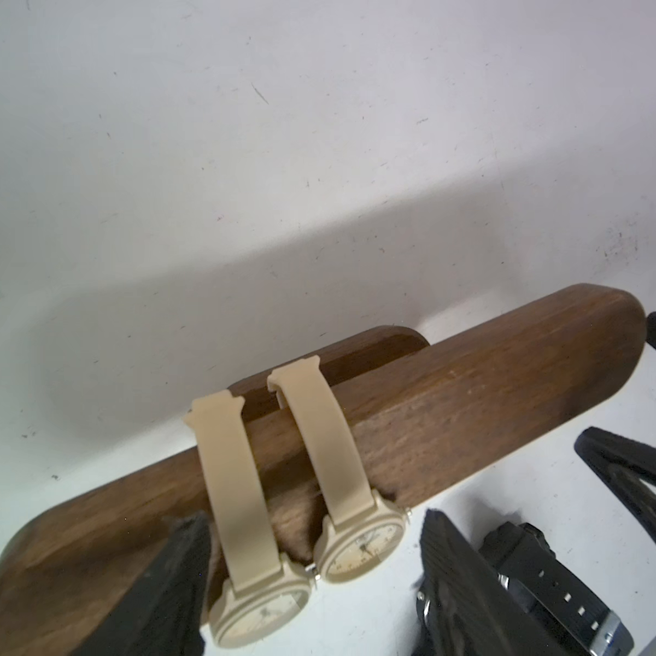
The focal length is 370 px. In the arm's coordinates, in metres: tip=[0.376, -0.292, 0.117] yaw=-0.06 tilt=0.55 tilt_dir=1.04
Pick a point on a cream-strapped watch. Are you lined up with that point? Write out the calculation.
Cream-strapped watch: at (363, 525)
Going straight down, the gripper lands at: (304, 502)
Error right in the picture ≈ 0.017 m
Error up in the picture ≈ -0.007 m
Picture right, in the arm's axes = (cos(yaw), sin(yaw)) = (cos(-0.06), sin(-0.06)) = (0.998, -0.060)
Picture up, in the arm's axes = (-sin(yaw), cos(yaw)) = (0.060, 0.998)
Move = error right × picture right + error up × picture up = 0.017 × (0.998, -0.060) + (-0.007) × (0.060, 0.998) = (0.017, -0.008) m
Goal = tip + move = (0.376, -0.292) + (0.017, -0.008) = (0.393, -0.300) m
Length of the move = √(0.017² + (-0.008)²) = 0.019 m
Lined up (within 0.02 m)? 0.019 < 0.02, so yes
